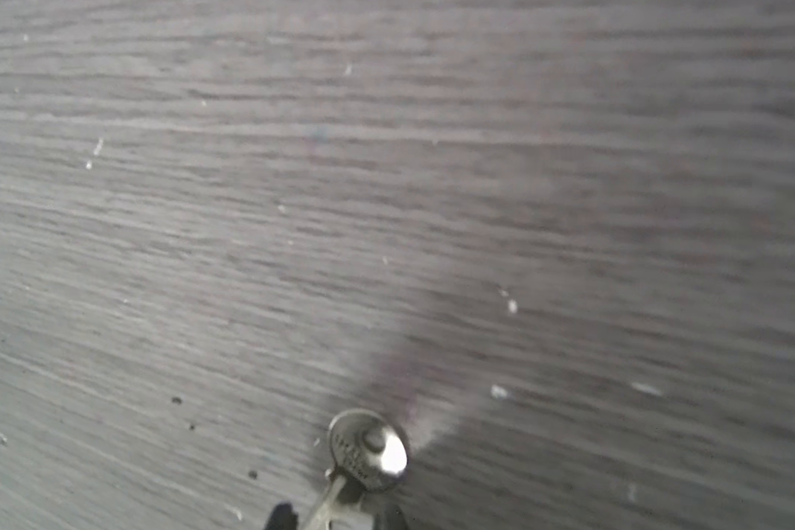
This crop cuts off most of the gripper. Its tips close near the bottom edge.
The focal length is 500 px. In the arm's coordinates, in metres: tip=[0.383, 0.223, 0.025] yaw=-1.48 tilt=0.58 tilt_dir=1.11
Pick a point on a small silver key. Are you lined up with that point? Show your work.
Small silver key: pixel (364, 463)
Where the gripper would land: (356, 501)
Offset right in the image ≈ 0.002 m
Offset up in the image ≈ 0.009 m
Image right, in the arm's axes = (cos(yaw), sin(yaw)) = (cos(-1.48), sin(-1.48)) = (0.091, -0.996)
Image up, in the arm's axes = (-sin(yaw), cos(yaw)) = (0.996, 0.091)
Move = offset right * image right + offset up * image up = 0.002 * (0.091, -0.996) + 0.009 * (0.996, 0.091) = (0.009, -0.001) m
Goal = tip + move = (0.383, 0.223) + (0.009, -0.001) = (0.392, 0.222) m
Length of the move = sqrt(0.009^2 + (-0.001)^2) = 0.009 m
Lined up (within 0.02 m)? 0.009 < 0.02, so yes
